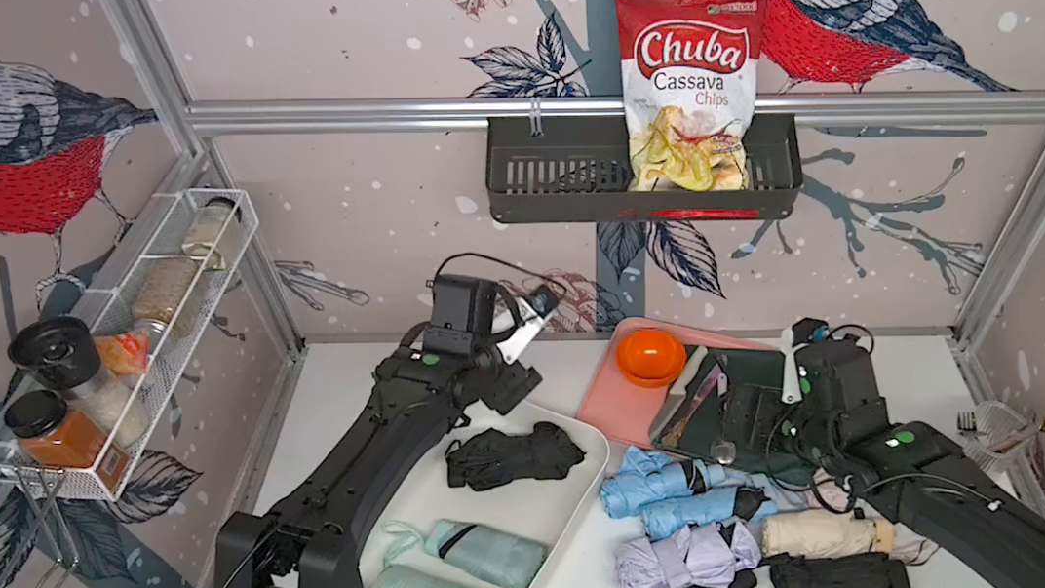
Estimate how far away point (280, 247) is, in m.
1.145
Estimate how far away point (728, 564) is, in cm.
90.3
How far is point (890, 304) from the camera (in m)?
1.249
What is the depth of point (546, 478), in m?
1.008
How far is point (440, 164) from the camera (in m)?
1.037
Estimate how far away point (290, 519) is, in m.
0.497
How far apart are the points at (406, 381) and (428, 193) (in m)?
0.543
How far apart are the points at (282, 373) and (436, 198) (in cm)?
44.0
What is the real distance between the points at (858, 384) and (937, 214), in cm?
64.5
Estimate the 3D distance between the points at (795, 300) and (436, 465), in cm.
67.7
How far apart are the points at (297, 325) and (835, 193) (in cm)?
93.1
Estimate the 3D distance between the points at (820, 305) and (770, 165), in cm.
35.7
